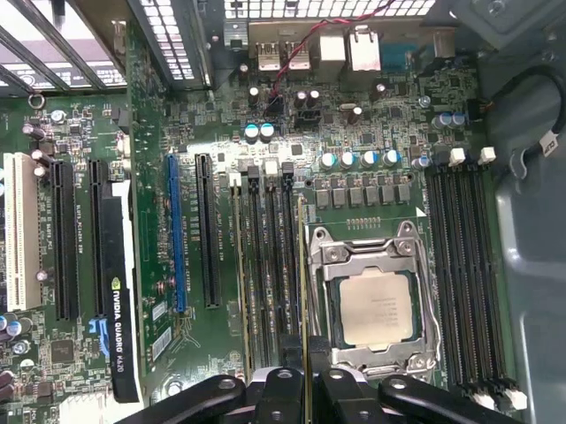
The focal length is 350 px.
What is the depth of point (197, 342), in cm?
20.5
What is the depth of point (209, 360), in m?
0.205
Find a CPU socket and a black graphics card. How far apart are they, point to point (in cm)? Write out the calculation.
CPU socket: pixel (375, 304), depth ≈ 20.9 cm
Black graphics card: pixel (116, 291), depth ≈ 13.7 cm
Difference in the image plane ≈ 12.3 cm
Depth difference = 20.9 − 13.7 = 7.2 cm
Straight-line distance = √(difference in the image plane² + depth difference²) = √(12.3² + 7.2²) = 14.3 cm
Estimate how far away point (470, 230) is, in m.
0.223
